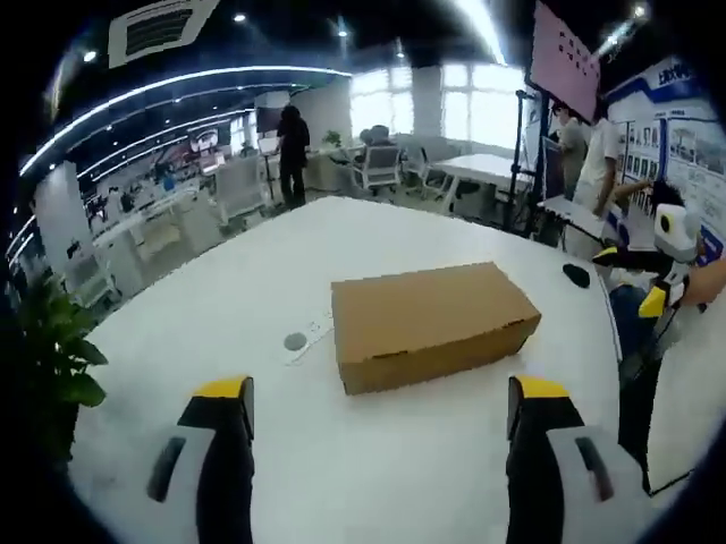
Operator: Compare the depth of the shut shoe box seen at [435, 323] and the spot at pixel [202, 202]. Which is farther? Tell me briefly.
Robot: That would be the spot at pixel [202, 202].
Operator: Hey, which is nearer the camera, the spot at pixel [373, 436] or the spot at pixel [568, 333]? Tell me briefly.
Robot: That's the spot at pixel [373, 436].
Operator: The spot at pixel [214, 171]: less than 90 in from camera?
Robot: Yep.
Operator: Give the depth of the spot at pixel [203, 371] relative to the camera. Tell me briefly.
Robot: Somewhere near 12.5 in.
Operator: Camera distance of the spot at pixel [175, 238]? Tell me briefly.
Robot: It's roughly 111.4 in from the lens.
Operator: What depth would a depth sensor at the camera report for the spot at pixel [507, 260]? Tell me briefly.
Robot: That's 23.4 in.
